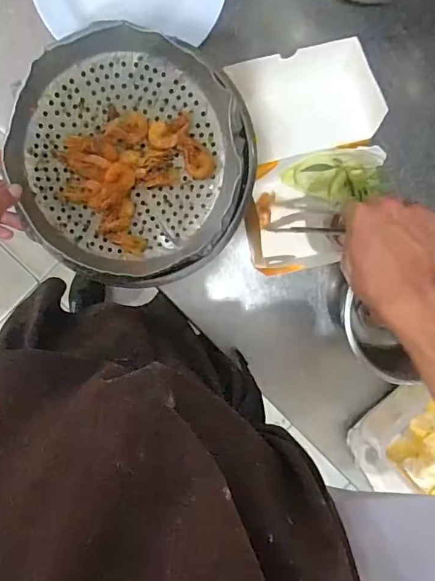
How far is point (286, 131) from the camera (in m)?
0.509
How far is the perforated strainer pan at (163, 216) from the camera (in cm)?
50.2
